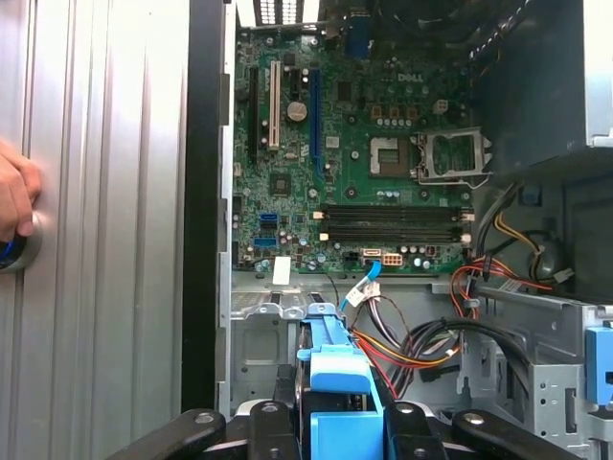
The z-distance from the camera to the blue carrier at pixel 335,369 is 0.124 metres.
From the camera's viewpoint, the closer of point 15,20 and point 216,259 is point 216,259.
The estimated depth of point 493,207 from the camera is 0.382 metres.
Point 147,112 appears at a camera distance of 0.394 metres.
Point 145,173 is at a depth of 0.392 metres.
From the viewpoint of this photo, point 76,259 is 0.385 metres away.
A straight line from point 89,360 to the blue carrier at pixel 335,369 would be 0.357 metres long.
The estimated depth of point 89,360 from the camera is 0.383 metres.
